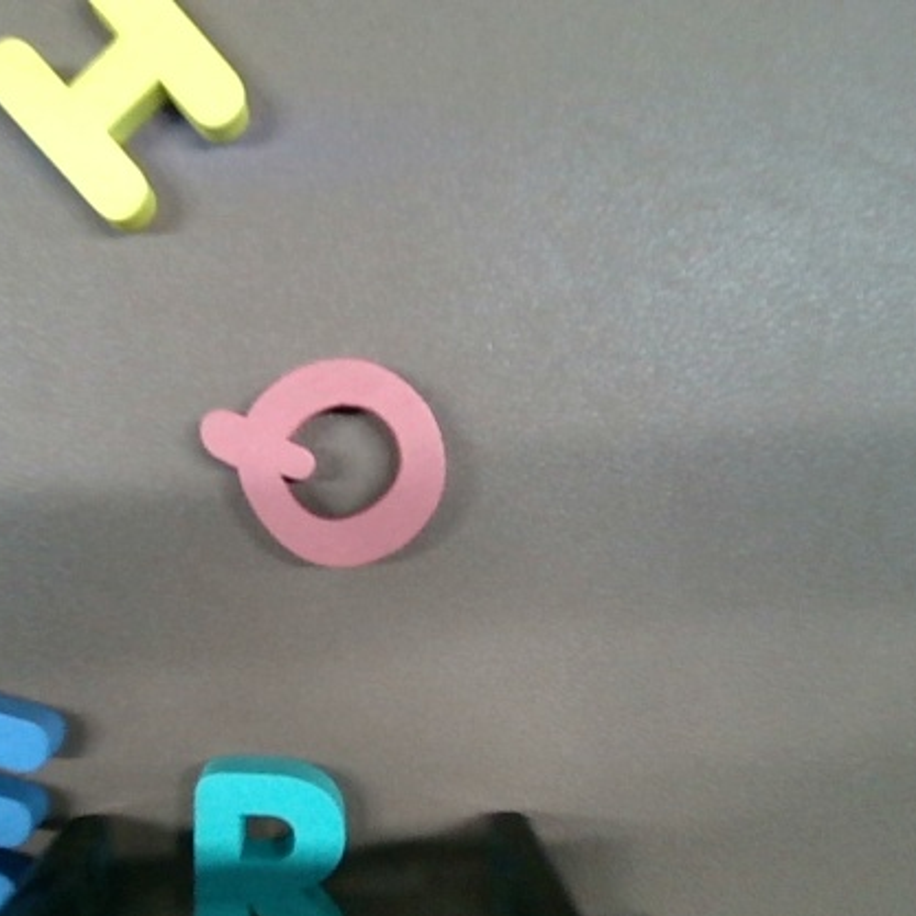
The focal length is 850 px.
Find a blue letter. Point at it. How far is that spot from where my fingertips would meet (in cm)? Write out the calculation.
Where the fingertips would meet: pixel (299, 840), depth ≈ 16.4 cm
Blue letter: pixel (247, 877), depth ≈ 14.2 cm
Forward = object depth - fingertip depth = 14.2 - 16.4 = -2.2 cm
Right of the fingertips ≈ -0.7 cm
Down from the fingertips ≈ -0.2 cm
Total distance = √(forward² + right² + down²) = √((-2.2)² + (-0.7)² + (-0.2)²) = 2.3 cm
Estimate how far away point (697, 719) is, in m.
0.145
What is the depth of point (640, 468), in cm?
14.1
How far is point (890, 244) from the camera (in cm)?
13.6
